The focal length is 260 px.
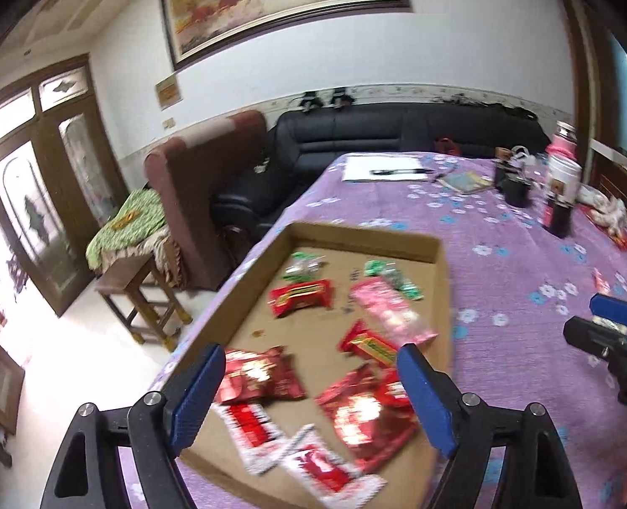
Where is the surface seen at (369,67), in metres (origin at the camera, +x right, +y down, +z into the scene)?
(0.362, -1.220, 1.321)

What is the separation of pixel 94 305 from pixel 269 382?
2436 millimetres

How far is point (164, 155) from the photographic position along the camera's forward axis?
978 mm

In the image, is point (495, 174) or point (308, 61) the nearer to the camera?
point (495, 174)

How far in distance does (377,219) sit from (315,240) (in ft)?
0.374

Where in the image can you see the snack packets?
[298,298]

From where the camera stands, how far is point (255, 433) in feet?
0.494

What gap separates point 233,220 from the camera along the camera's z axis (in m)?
1.322

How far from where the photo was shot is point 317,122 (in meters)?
1.429

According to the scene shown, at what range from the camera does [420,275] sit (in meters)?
0.284

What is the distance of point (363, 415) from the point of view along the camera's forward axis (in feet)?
0.488

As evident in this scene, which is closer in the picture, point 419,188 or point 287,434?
point 287,434

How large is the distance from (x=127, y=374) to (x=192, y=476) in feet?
4.677

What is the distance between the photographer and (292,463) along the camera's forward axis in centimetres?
13.4

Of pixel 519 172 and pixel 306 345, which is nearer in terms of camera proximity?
pixel 306 345

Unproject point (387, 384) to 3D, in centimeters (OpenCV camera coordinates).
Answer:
(5.5, 9.4, 16.5)

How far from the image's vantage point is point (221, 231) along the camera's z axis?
1.399m

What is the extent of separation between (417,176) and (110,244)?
205.0cm
